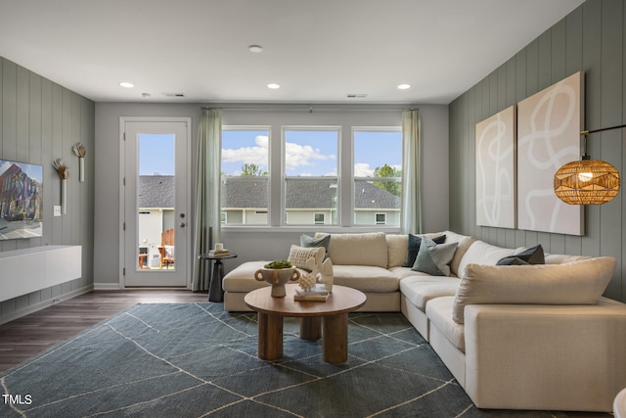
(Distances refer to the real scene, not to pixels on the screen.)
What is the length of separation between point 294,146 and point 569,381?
13.4 ft

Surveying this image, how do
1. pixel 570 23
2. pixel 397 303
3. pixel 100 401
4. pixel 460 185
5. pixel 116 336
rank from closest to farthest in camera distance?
pixel 100 401 → pixel 570 23 → pixel 116 336 → pixel 397 303 → pixel 460 185

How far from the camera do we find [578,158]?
2557 mm

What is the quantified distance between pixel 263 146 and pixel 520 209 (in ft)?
11.1

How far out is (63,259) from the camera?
3.81 metres

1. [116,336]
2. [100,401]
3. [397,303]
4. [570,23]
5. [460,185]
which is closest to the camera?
[100,401]

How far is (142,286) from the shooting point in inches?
198

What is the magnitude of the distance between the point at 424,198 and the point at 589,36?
2830 millimetres

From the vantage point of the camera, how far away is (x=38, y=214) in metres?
3.91

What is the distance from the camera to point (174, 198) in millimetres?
5020

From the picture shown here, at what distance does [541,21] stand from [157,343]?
408 centimetres

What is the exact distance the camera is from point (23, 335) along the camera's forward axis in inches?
125

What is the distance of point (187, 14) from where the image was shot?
2.69m

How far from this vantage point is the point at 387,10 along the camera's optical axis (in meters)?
2.63

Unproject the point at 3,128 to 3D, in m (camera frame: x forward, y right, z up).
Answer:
(3.52, -3.09, 0.80)

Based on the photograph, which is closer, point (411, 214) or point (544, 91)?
point (544, 91)

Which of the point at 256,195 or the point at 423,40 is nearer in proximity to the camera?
the point at 423,40

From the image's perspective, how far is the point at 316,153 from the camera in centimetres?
517

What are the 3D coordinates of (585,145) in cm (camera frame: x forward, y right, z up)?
(250, 193, 45)

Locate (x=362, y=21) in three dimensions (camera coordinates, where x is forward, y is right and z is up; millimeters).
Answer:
(2789, 391, 1485)

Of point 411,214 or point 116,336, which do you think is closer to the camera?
point 116,336

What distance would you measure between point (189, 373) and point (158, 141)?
3.62 metres

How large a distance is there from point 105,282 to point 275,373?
3720 mm
